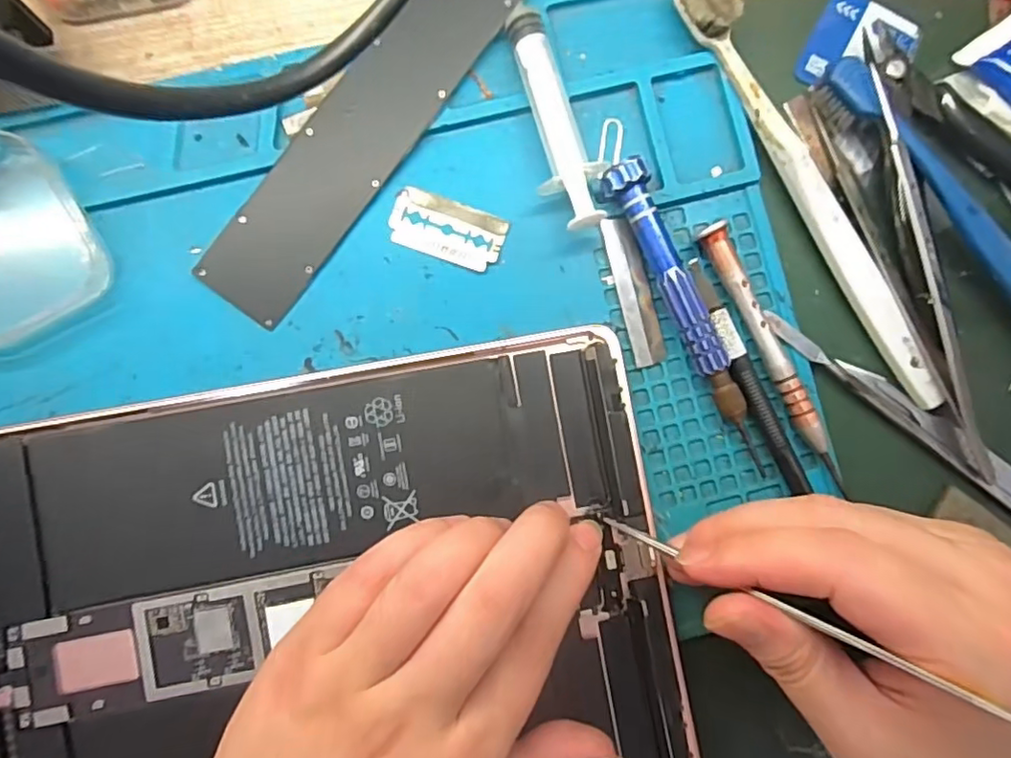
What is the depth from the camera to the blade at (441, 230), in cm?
22.8
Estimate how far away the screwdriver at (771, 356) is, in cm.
22.7
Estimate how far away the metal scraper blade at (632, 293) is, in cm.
23.0
